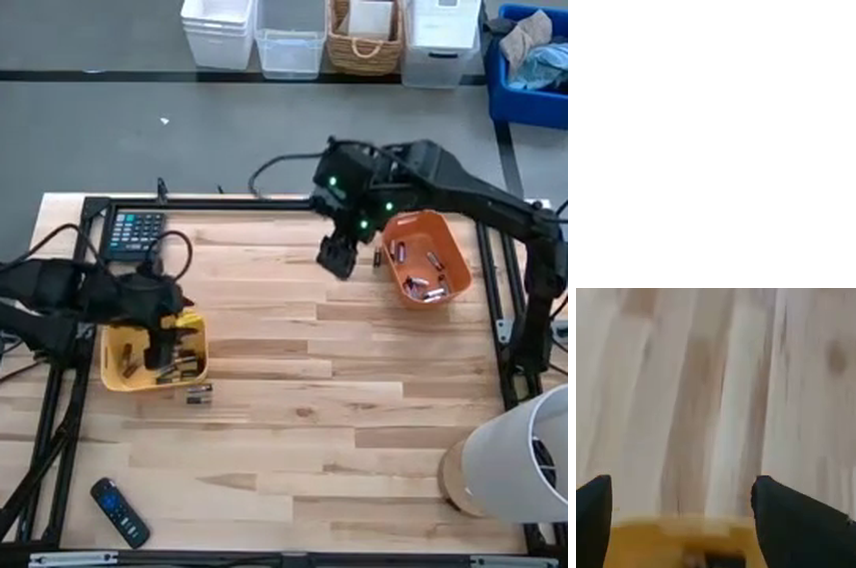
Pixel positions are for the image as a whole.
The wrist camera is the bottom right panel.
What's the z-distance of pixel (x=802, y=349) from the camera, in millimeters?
365
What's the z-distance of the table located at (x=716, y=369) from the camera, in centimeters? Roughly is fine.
35
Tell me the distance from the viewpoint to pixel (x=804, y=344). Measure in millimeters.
368
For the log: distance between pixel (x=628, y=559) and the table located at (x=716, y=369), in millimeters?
199
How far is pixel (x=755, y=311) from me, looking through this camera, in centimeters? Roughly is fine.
38
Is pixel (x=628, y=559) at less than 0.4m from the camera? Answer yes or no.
Yes
